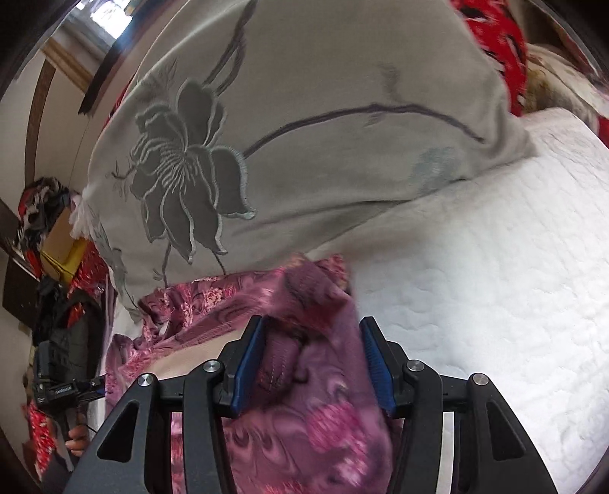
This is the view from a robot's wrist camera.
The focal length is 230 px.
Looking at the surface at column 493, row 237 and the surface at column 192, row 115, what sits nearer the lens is the surface at column 493, row 237.
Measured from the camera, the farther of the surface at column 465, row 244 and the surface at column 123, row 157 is the surface at column 123, row 157.
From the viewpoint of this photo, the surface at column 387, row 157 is 13.8 cm away.
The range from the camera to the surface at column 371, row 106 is 11.6 cm.
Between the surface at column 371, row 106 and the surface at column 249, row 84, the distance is 8.2 cm.
